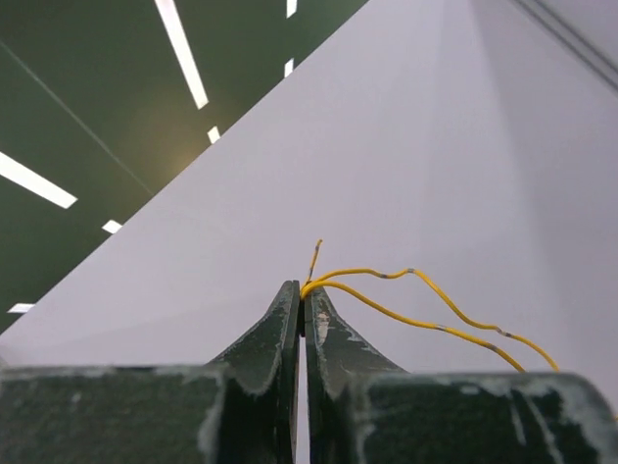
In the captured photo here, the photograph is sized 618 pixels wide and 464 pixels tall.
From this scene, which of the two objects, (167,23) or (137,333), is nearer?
(137,333)

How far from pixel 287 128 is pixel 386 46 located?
0.265 m

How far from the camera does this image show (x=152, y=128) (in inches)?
106.44

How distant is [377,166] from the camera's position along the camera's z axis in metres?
0.803

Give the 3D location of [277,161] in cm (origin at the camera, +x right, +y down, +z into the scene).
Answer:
(-5.9, -13.2, 79.6)

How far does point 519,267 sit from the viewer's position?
78.4 centimetres

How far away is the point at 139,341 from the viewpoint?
2.392 ft

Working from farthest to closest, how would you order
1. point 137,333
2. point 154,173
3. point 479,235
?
1. point 154,173
2. point 479,235
3. point 137,333

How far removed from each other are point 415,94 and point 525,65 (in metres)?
0.240

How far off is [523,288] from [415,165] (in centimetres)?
30.3

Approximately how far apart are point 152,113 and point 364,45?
6.906 feet

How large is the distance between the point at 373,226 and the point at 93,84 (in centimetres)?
203.2

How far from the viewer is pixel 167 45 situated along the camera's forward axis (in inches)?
93.37

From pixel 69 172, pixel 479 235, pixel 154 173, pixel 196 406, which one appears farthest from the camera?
pixel 154 173

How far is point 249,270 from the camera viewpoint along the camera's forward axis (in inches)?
29.90

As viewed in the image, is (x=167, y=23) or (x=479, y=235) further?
(x=167, y=23)

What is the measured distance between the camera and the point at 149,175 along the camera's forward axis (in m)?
2.971

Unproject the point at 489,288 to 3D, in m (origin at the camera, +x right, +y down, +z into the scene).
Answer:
(0.331, 0.105, 0.775)

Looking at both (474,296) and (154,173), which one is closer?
(474,296)

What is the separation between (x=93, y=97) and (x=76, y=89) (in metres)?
0.112

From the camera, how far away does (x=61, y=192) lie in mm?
2459

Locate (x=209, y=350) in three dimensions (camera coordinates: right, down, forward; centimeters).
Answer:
(-17.4, 20.6, 73.2)

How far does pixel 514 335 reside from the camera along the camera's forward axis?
0.762 m
